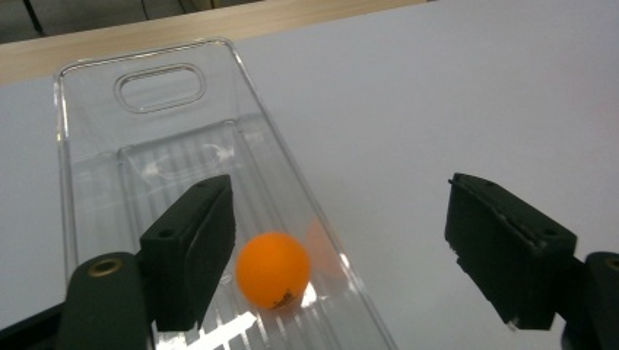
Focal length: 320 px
Operator: Please work out how wide the orange ball @ (273, 258) is. Tell me briefly.
Robot: Approximately 3.8 cm.
Operator: For this image, determine the depth of the orange ball @ (273, 258). Tell me briefly.
Robot: 16.3 cm from the camera.
